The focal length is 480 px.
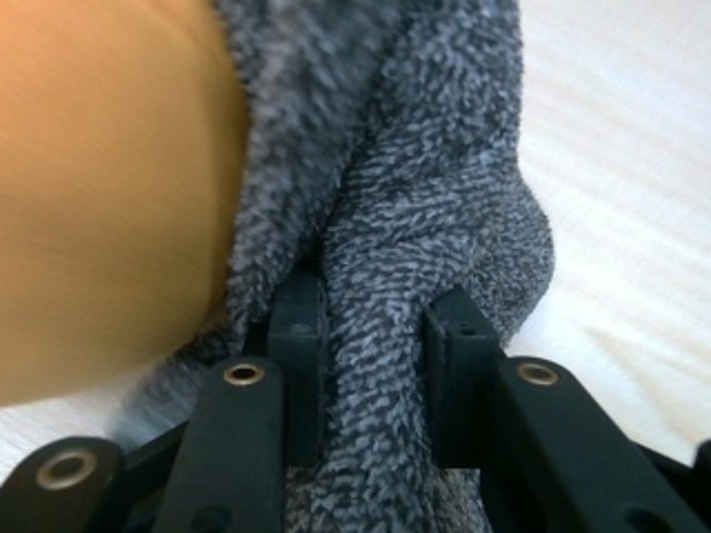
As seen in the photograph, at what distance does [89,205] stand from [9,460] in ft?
0.269

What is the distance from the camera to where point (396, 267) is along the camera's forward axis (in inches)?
3.41

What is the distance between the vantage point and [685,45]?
0.219 metres

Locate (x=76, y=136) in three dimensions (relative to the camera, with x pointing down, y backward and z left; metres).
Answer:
(-0.020, -0.072, 0.043)

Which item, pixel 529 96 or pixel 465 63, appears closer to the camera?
pixel 465 63

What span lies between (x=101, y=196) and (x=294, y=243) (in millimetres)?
33

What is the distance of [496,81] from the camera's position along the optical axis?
8.5 cm

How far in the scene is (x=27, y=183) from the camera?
0.070 meters

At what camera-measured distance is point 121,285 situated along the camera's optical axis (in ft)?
0.288

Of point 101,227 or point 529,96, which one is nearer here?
point 101,227

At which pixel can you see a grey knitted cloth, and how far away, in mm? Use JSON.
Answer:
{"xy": [427, 167], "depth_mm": 88}

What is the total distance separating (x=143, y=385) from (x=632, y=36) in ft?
0.768

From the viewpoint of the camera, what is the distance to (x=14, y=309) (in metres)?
0.079

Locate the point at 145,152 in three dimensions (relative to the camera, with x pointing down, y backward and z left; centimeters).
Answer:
(-2.0, -8.0, 3.6)

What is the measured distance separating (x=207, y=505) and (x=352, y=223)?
2.16 inches

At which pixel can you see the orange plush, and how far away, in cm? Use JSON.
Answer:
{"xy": [16, 198], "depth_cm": 7.0}

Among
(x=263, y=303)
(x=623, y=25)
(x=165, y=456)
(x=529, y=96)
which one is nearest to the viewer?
(x=165, y=456)

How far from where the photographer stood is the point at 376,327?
0.082m

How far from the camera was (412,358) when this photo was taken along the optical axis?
8.1 cm
